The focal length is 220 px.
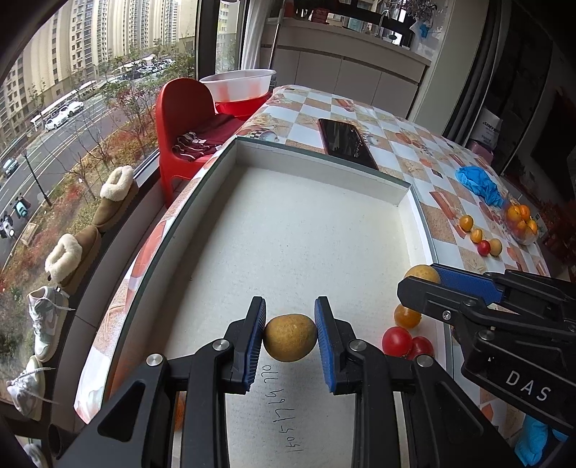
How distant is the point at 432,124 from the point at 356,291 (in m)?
1.669

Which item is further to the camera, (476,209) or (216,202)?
(476,209)

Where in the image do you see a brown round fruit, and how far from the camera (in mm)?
[290,337], 101 mm

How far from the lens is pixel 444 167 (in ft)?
1.234

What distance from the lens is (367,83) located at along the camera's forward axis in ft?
3.857

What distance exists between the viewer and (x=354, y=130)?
358 millimetres

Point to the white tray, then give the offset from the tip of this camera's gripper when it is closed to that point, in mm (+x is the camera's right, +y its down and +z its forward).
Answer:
(317,162), offset (30, -126, 100)

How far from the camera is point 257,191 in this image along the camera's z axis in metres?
0.220

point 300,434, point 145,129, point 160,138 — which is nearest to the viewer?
point 300,434

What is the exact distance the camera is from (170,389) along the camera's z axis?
0.202 ft

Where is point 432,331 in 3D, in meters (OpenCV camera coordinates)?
(0.113, 0.068, 0.142)

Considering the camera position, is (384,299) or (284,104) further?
(284,104)

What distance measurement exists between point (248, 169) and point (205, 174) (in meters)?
0.076

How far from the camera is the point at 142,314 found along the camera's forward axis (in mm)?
112

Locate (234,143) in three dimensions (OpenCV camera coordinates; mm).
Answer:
(-61, -112, 218)

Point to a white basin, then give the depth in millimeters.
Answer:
(236, 81), 759 millimeters

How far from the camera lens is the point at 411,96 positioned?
1.153 meters

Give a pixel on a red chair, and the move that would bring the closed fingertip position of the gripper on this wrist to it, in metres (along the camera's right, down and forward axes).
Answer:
(187, 119), offset (-0.408, -0.538, 0.578)

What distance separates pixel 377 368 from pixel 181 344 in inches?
4.72

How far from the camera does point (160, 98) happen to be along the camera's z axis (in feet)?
1.799

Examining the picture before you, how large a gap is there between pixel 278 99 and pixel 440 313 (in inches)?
19.58
